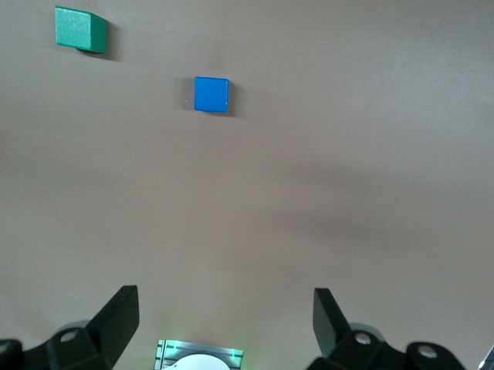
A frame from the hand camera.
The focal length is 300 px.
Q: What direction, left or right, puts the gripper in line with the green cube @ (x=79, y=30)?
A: left
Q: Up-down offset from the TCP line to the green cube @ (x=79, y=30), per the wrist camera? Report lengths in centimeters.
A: up 24.8
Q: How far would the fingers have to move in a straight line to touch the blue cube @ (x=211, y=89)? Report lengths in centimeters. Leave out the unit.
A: 35.2
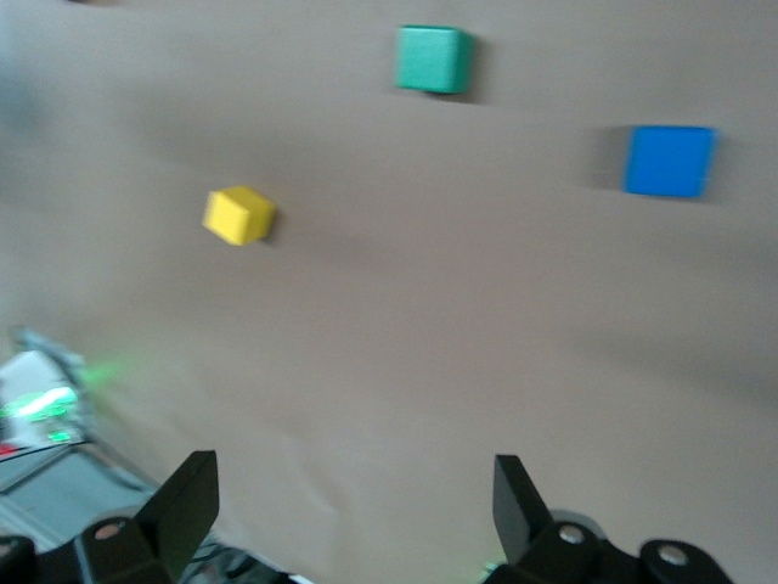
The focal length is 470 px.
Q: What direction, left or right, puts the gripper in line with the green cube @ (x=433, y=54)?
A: right
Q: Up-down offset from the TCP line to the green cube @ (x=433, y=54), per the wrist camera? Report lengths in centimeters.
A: up 23.0
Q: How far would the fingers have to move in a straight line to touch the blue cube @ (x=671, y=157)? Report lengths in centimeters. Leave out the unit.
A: 32.3
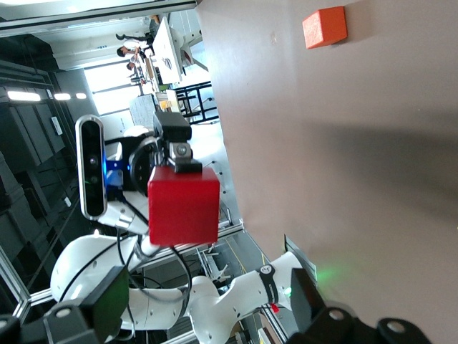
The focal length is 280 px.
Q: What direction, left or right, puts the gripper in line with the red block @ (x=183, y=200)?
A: left
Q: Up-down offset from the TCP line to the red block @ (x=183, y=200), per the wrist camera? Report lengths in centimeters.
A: up 2.7
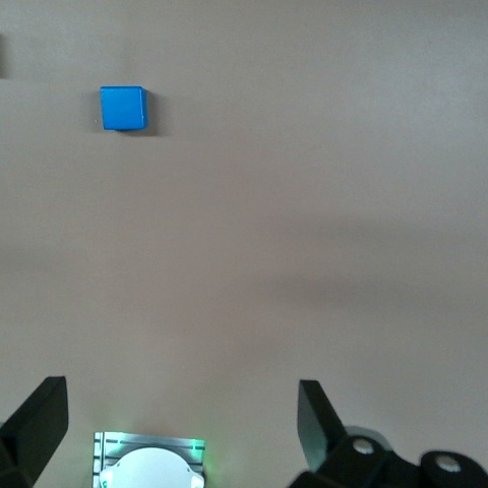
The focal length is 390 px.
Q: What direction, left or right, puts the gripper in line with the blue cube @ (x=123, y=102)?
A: left
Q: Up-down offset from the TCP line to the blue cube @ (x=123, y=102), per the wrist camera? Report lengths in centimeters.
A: up 19.4
